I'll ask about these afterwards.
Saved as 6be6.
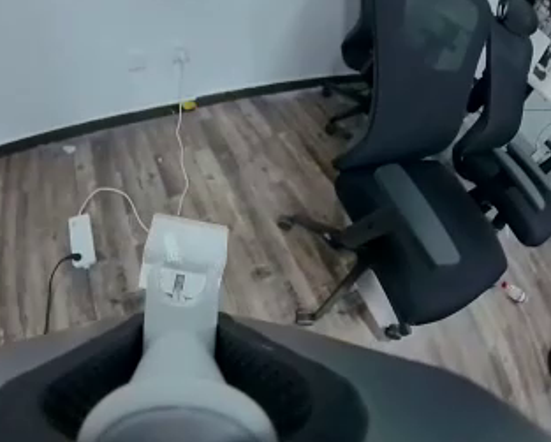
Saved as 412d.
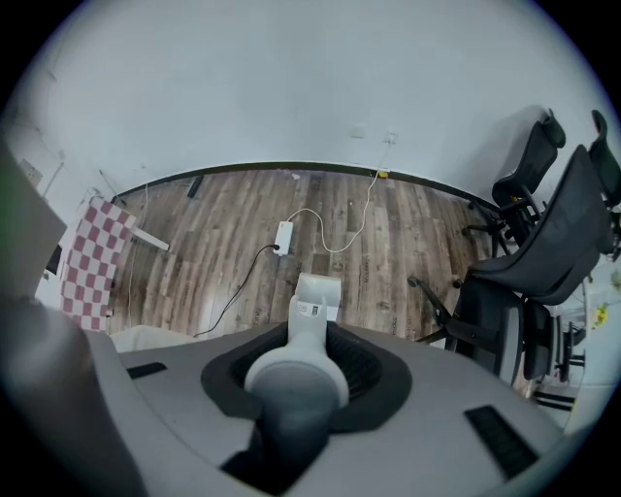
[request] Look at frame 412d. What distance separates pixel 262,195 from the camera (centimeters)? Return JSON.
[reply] {"estimate_cm": 106.0}
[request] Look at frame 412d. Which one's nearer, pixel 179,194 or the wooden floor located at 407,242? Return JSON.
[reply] {"estimate": "wooden floor located at 407,242"}
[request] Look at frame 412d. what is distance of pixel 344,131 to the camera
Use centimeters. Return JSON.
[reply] {"estimate_cm": 77.0}
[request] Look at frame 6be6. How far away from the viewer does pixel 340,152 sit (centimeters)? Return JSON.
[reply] {"estimate_cm": 150.6}
